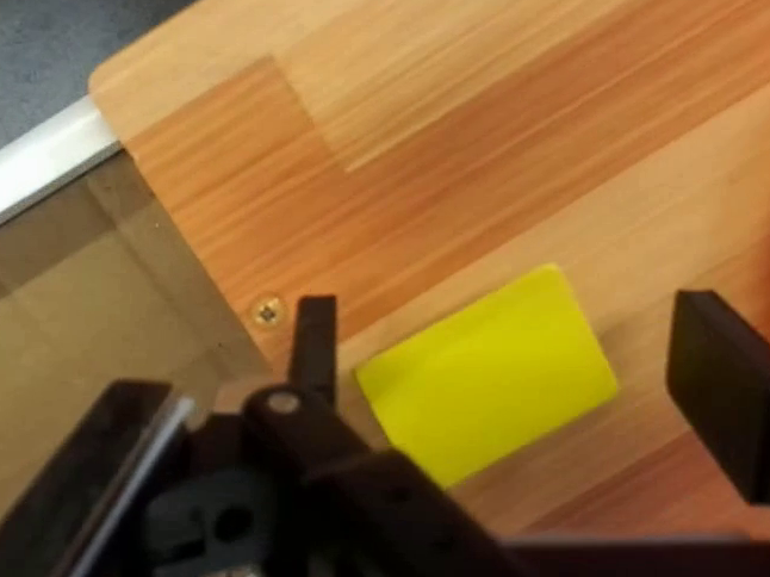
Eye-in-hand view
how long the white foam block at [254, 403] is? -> There isn't a white foam block in this view.
Find a yellow block. Give the pixel, then the depth in centimetres. -> [488, 376], 19.0 cm
